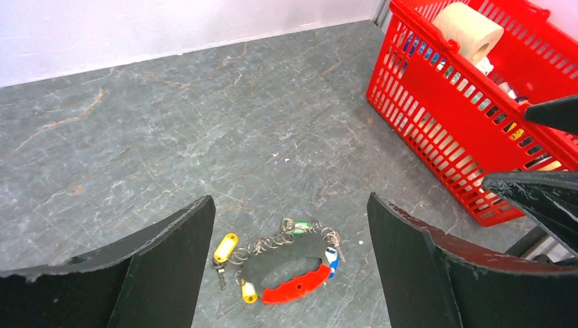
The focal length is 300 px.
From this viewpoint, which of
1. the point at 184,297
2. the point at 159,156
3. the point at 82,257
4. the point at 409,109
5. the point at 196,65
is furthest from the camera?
the point at 196,65

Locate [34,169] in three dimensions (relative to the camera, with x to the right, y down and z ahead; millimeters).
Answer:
(-412, 8, 485)

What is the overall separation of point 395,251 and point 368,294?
0.408 meters

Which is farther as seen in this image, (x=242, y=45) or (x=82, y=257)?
(x=242, y=45)

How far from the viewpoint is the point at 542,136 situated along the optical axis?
39.2 cm

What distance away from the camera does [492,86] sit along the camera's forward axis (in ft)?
1.394

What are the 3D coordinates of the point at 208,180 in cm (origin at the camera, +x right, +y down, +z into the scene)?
(-14.1, 2.9, 52.7)

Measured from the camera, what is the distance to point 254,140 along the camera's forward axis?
58.9 centimetres

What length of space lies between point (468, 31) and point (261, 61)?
0.445 metres

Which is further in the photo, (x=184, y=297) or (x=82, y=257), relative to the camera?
(x=184, y=297)

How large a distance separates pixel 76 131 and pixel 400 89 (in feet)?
2.013

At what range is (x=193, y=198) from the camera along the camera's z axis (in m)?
0.504

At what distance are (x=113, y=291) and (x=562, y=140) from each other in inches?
19.92

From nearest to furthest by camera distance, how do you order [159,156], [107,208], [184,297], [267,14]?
[184,297], [107,208], [159,156], [267,14]

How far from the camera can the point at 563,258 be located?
566mm

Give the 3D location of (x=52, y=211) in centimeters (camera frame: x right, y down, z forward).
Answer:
(-36.0, 7.2, 45.5)

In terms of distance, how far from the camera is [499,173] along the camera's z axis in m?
0.211

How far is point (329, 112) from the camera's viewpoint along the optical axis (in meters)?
0.666

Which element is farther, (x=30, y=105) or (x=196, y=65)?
(x=196, y=65)

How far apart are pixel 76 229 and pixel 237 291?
0.846 ft

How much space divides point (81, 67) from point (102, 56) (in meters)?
0.046

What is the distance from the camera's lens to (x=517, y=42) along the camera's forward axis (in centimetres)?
62.6

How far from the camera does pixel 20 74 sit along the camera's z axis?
562 millimetres
